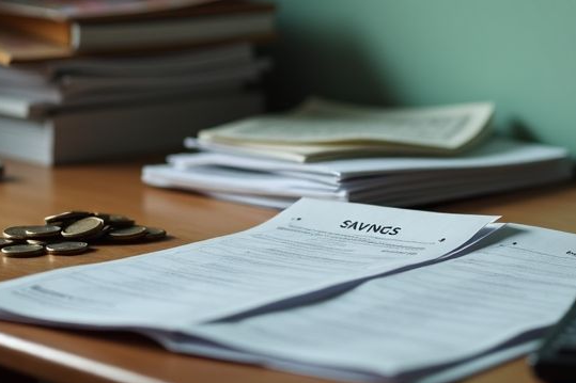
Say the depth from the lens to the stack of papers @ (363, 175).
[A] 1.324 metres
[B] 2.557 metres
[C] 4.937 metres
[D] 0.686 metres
[A] 1.324 metres
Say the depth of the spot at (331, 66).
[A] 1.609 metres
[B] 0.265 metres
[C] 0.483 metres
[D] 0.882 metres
[A] 1.609 metres
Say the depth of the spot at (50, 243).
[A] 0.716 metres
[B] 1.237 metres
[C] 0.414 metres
[B] 1.237 metres
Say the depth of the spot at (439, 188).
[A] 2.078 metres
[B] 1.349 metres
[B] 1.349 metres
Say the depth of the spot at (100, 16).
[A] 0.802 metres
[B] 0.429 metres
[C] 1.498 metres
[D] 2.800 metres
[C] 1.498 metres
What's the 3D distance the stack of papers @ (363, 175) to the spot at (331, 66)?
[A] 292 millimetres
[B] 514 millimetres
[A] 292 millimetres
